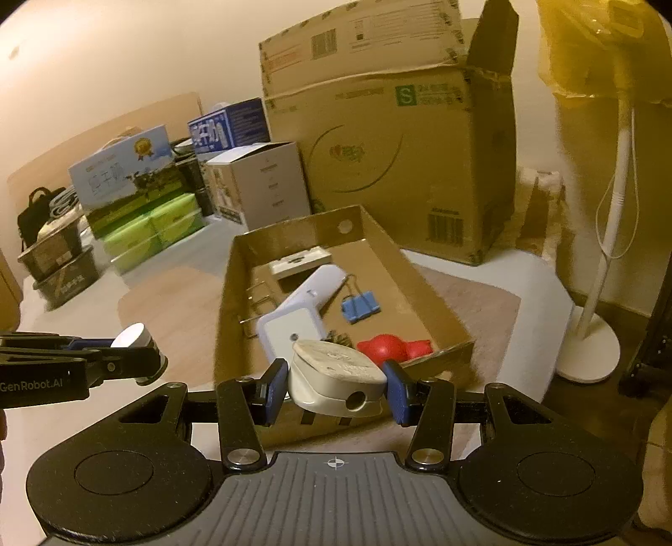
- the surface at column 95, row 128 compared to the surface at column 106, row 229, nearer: The surface at column 106, row 229
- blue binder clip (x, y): column 360, row 308
